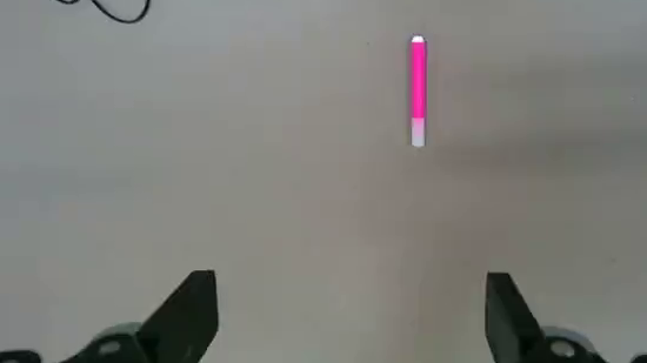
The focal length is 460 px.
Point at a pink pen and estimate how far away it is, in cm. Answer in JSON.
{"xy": [418, 92], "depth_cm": 55.7}
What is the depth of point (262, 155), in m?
0.59
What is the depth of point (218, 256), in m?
0.63
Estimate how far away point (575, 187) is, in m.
0.58
